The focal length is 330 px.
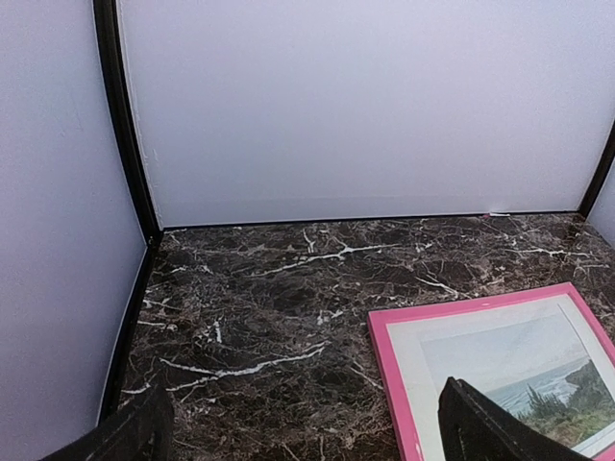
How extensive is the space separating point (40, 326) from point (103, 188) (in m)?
0.26

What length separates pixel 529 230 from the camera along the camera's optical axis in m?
0.65

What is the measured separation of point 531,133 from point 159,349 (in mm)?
850

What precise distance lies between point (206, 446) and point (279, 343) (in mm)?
173

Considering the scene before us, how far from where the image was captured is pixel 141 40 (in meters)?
0.44

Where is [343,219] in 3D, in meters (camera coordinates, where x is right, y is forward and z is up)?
(0.092, 0.680, 0.026)

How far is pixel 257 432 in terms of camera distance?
0.33 meters

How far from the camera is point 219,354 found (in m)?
0.42

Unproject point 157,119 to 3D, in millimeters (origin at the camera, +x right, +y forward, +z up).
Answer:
(-253, 528, 200)

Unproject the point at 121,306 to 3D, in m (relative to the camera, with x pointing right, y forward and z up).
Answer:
(-0.301, 0.494, -0.127)

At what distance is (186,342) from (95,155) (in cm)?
31.9

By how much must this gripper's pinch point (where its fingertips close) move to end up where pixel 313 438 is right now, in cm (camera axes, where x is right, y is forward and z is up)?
(1.4, 23.6, -18.4)

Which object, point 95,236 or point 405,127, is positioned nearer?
point 95,236

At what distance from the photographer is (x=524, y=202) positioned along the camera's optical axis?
28.23 inches

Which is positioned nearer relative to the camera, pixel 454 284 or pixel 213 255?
pixel 454 284

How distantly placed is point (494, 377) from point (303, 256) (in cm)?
37.0

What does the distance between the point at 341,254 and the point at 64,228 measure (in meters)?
0.45

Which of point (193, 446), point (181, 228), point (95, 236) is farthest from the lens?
point (181, 228)

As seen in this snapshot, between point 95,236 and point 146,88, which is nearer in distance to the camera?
point 95,236

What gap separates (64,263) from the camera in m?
0.34

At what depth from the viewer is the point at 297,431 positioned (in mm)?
336

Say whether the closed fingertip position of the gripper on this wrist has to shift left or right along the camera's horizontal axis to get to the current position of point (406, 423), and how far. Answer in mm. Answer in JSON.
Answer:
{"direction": "right", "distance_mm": 124}

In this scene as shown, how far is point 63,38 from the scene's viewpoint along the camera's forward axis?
12.21 inches

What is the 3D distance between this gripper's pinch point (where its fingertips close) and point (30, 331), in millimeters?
334

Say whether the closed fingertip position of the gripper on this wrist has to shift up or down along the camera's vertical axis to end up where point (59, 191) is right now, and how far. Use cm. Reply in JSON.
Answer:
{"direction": "up", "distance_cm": 10.5}

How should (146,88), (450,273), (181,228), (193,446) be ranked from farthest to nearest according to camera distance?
(181,228), (450,273), (146,88), (193,446)

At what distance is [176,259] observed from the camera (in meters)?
0.56
